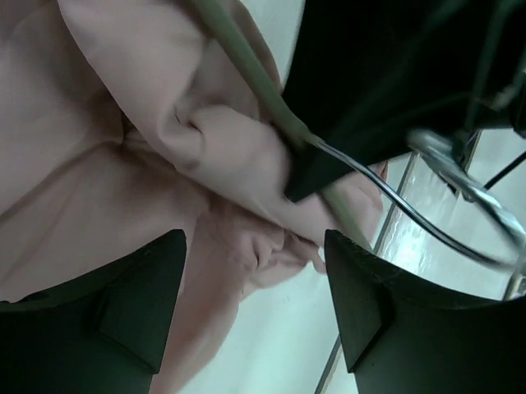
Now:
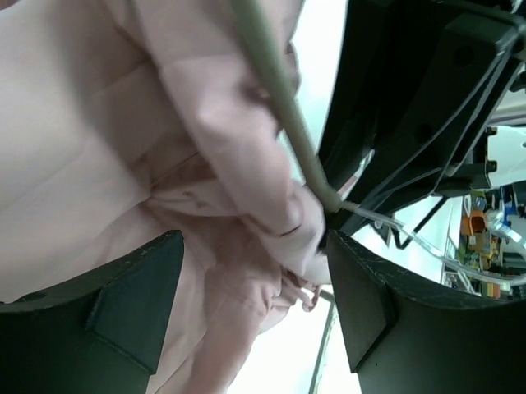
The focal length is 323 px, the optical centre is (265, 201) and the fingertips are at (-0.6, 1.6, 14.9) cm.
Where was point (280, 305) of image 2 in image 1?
[288, 261]
